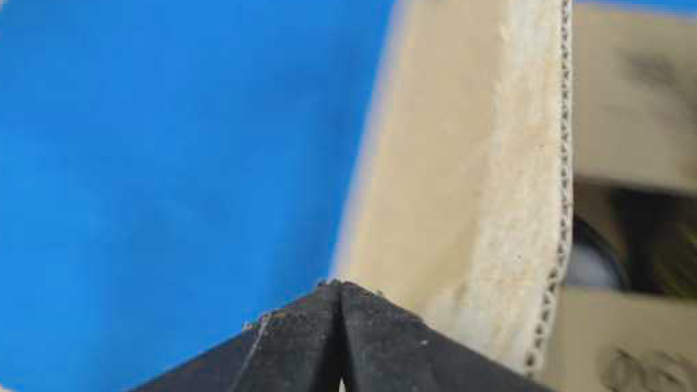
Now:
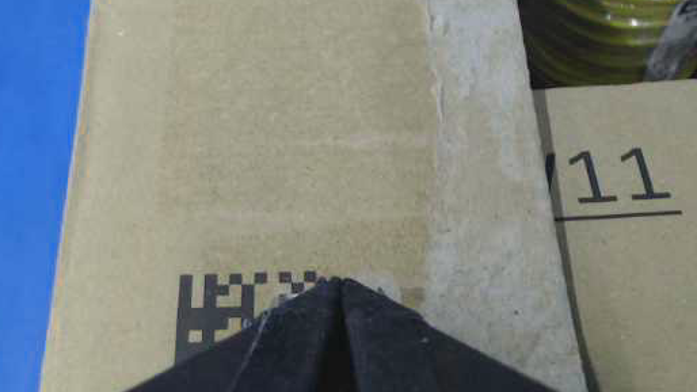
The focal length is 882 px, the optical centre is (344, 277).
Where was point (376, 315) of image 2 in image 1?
on the gripper
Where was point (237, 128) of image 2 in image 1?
hidden
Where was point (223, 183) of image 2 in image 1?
out of view
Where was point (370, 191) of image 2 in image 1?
out of view
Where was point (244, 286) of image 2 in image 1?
out of view
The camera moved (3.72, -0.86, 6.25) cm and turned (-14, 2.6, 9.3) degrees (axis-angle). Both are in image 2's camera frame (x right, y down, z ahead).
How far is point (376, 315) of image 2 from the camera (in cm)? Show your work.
In image 1: it moves with the camera, so can't triangulate
Depth ~ 13.8 cm
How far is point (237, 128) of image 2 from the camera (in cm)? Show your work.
In image 1: hidden, so can't triangulate
Depth ~ 17.3 cm
